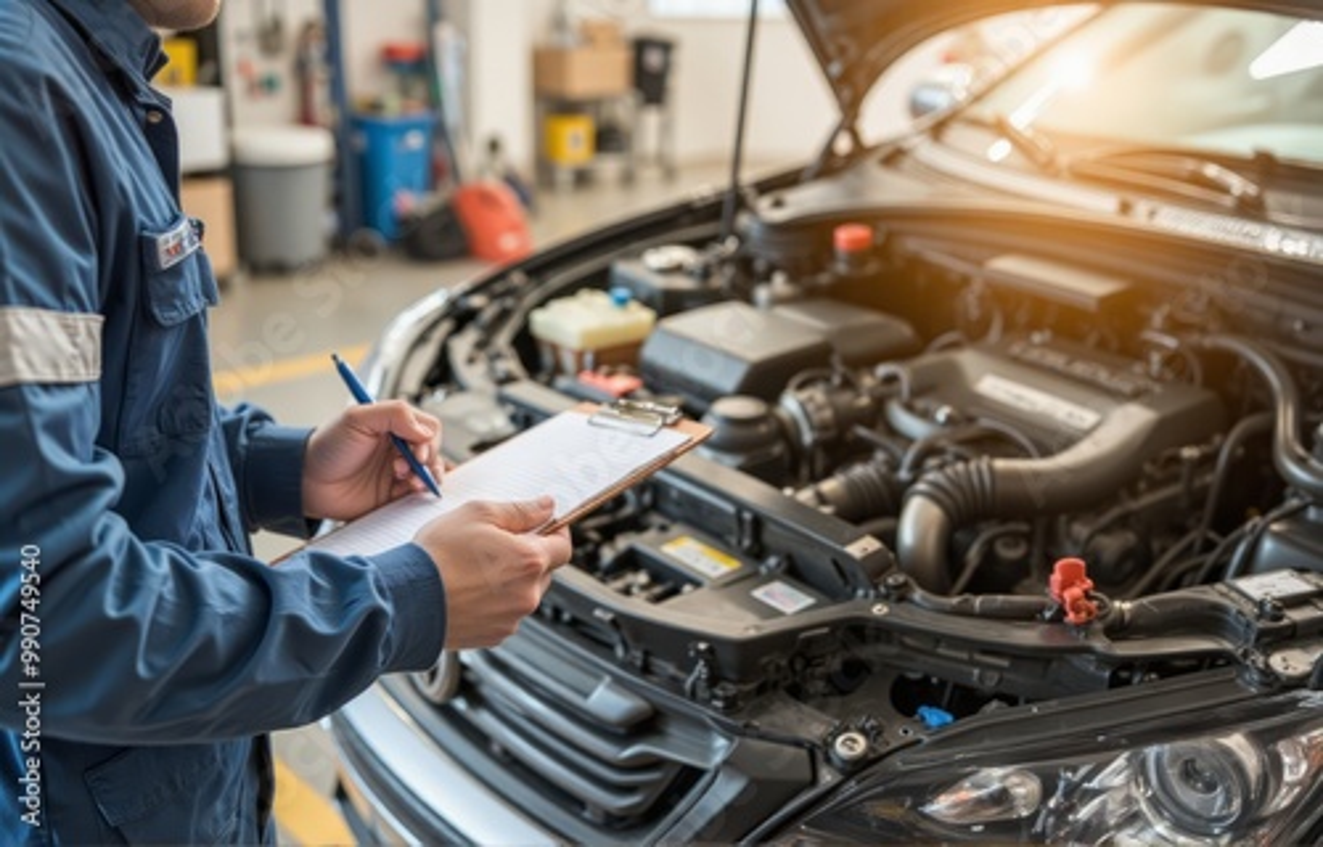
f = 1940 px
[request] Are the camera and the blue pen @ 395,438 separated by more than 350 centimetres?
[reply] No
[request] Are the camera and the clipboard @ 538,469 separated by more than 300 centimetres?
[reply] No
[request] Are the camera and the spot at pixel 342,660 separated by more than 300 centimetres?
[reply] No
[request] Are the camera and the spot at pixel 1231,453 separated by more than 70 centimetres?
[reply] Yes
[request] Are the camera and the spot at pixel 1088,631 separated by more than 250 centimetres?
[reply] No
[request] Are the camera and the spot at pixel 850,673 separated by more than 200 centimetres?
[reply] No
